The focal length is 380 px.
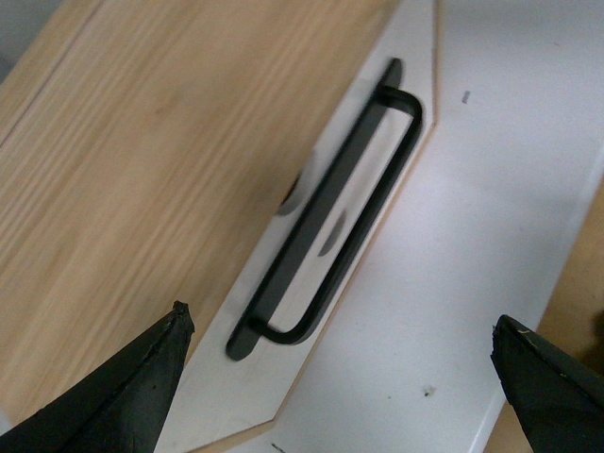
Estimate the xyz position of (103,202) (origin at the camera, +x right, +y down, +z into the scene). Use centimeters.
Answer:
(-11.1, -1.7, 21.0)

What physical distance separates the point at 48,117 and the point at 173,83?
9.9 centimetres

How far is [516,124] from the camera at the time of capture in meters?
0.366

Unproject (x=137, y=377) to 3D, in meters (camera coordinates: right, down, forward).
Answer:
(-0.033, 0.029, 0.075)

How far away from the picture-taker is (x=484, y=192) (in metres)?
0.353

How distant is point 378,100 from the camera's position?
0.224 meters

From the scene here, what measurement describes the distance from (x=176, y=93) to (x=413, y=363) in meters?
0.281

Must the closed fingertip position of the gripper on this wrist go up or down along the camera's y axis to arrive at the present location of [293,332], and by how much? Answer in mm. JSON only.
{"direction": "down", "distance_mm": 34}

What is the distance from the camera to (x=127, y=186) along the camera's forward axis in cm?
20.8

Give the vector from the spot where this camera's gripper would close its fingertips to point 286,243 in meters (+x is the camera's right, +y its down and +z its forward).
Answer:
(-0.018, -0.015, 0.107)

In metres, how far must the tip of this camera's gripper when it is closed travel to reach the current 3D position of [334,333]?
0.264

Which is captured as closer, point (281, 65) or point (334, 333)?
point (281, 65)

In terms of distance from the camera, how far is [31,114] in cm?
26.2

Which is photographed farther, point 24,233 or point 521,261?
point 521,261

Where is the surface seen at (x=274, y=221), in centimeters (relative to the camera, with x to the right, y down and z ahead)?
(-1.4, -0.5, 18.9)

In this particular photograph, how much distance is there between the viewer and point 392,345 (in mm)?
336

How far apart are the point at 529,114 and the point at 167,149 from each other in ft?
1.124

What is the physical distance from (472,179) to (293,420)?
0.922ft

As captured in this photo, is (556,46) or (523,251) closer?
(523,251)

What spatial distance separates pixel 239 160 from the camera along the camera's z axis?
0.629 feet

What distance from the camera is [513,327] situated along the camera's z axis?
0.093 m

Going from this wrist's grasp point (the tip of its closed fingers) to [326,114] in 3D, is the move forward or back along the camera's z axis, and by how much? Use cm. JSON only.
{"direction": "forward", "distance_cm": 8.4}

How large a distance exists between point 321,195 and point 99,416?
0.164 meters

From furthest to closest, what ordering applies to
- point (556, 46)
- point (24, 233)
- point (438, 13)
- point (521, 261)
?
point (556, 46), point (521, 261), point (438, 13), point (24, 233)

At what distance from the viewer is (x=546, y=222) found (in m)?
0.327

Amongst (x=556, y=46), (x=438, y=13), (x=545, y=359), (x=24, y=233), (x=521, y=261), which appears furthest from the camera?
(x=556, y=46)

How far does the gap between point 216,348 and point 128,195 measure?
95 millimetres
